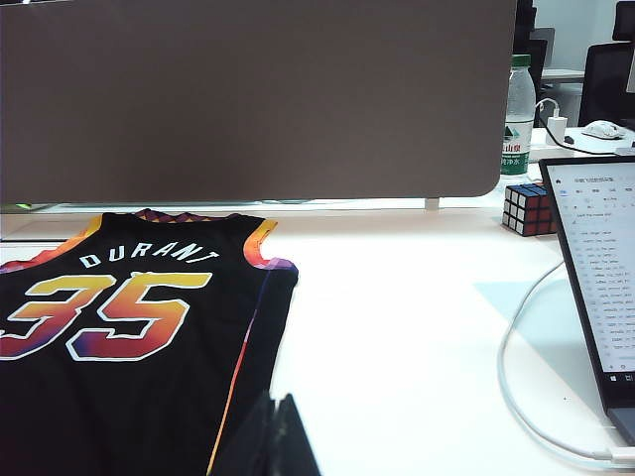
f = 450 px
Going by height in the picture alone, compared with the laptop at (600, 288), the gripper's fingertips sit lower.
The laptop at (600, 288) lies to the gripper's right.
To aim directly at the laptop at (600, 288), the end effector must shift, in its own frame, down.
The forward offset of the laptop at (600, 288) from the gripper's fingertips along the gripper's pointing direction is 21.9 cm.
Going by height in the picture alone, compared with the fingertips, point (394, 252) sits higher.
